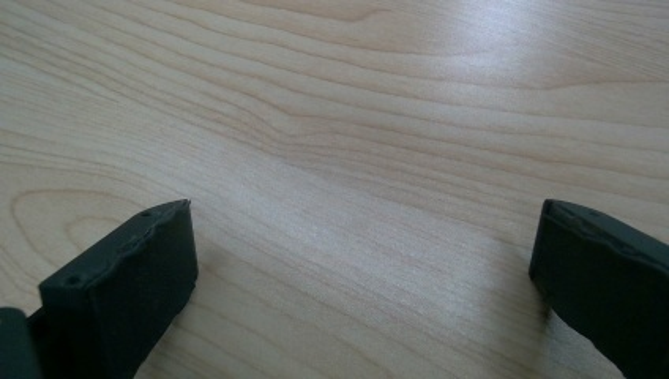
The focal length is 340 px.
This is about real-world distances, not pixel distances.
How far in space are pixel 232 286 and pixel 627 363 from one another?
0.285 ft

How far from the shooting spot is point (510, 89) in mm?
125

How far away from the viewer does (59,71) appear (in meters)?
0.131

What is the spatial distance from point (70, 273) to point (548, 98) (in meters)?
0.145

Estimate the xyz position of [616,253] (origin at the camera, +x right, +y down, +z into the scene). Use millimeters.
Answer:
(51, 12, 61)

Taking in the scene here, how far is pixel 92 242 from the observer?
100 millimetres

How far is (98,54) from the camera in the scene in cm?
13.5

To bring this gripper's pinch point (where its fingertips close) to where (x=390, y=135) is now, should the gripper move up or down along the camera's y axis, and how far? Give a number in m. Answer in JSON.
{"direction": "up", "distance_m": 0.025}

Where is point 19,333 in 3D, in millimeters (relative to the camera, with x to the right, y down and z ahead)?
(-42, 20, 46)

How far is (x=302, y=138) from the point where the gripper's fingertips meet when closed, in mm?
31

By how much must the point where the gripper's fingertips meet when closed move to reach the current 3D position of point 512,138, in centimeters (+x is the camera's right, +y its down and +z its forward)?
(5.1, -2.4, 0.3)

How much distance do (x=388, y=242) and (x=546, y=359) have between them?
4.8cm

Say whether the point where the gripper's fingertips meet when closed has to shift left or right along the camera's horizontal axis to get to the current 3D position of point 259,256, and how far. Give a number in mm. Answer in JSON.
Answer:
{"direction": "left", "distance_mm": 30}

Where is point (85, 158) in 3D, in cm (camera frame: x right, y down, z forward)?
(-8.2, -1.0, 11.3)

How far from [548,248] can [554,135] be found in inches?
2.23

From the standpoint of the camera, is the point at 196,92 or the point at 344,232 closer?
the point at 344,232

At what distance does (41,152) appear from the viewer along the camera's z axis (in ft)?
0.373

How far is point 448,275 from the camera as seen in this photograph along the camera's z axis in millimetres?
95

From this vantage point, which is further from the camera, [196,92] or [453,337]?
[196,92]

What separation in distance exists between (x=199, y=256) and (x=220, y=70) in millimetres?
73

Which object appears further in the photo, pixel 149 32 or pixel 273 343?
pixel 149 32

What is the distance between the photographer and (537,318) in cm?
9.0

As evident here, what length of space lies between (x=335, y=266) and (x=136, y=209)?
0.063 metres

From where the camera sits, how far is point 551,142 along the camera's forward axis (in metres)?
0.114

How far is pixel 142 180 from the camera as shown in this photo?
0.357 feet
